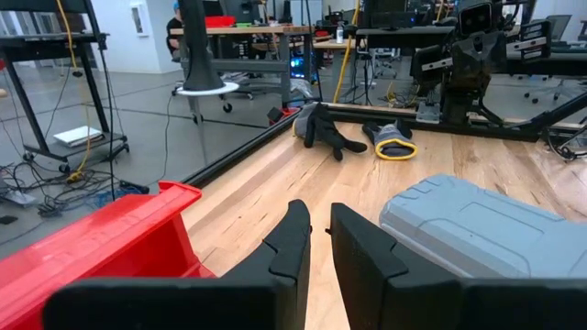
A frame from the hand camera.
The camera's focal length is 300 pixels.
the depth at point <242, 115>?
386.2 centimetres.
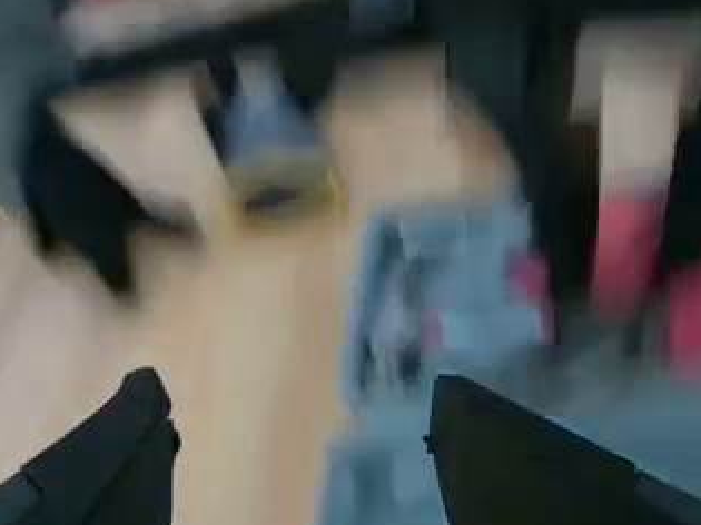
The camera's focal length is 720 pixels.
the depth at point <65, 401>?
38.0 centimetres.
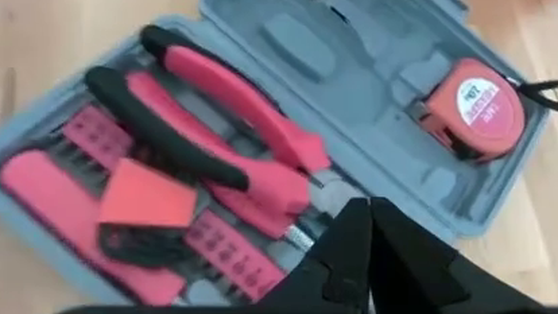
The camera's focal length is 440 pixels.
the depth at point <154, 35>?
21.7 centimetres.
